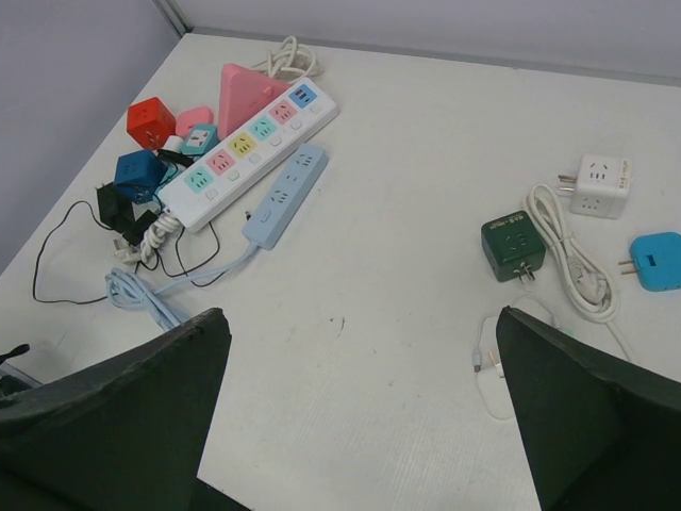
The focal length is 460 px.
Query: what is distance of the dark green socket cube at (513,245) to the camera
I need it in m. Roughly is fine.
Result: 0.51 meters
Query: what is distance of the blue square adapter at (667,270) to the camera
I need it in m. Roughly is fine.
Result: 0.50 meters
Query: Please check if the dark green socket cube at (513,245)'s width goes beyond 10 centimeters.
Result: no
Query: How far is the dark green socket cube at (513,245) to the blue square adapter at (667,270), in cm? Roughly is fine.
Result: 17 centimeters
